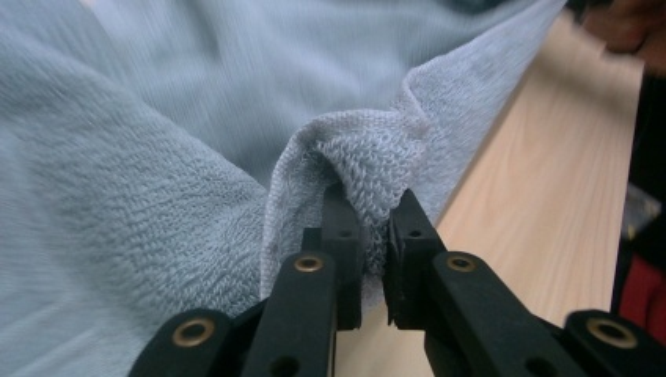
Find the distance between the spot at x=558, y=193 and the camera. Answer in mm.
230 millimeters
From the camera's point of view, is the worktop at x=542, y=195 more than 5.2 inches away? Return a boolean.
true
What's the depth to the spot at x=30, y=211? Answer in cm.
11.7 centimeters
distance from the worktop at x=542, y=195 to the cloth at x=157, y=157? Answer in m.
0.229 meters
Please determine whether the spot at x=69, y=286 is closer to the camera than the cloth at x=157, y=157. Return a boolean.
true
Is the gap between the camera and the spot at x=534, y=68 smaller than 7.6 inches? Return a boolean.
false
